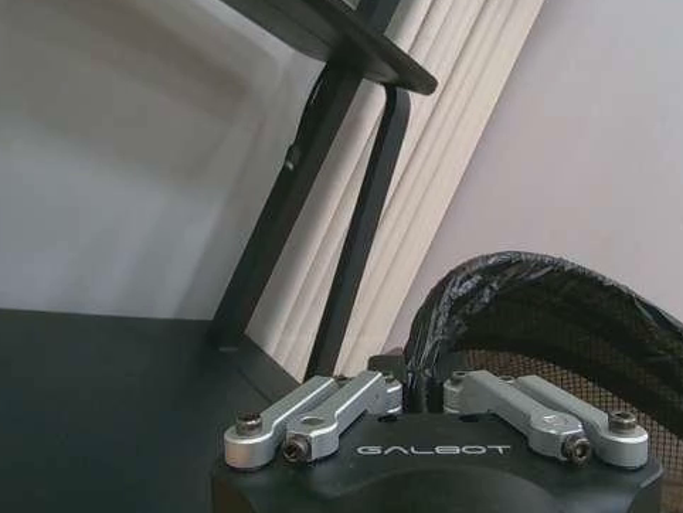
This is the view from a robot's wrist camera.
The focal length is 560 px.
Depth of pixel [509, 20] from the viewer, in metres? 1.055 metres
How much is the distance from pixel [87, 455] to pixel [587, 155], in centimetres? 97.8 centimetres
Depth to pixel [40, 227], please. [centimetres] 77.4 centimetres
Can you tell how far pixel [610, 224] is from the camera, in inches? 40.8 inches
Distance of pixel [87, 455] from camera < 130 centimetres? yes
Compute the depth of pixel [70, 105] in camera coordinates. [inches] 28.6 inches
